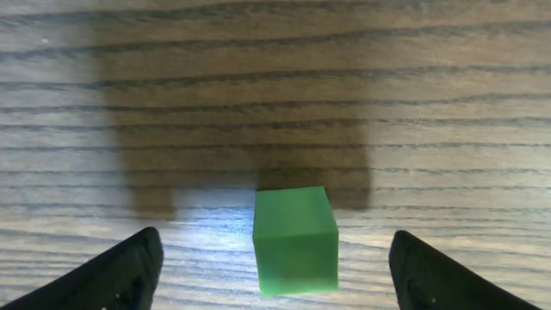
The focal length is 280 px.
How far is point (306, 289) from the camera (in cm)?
9.4
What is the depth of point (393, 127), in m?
0.104
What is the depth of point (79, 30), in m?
0.089
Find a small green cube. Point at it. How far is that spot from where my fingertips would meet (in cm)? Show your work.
Where the fingertips would meet: at (277, 241), depth ≈ 9.8 cm
Small green cube: at (295, 239), depth ≈ 8.7 cm
Ahead = object depth - fingertip depth = 8.7 - 9.8 = -1.1 cm
Right of the fingertips ≈ 0.6 cm
Down from the fingertips ≈ -0.4 cm
Distance = √(ahead² + right² + down²) = √((-1.1)² + 0.6² + (-0.4)²) = 1.3 cm
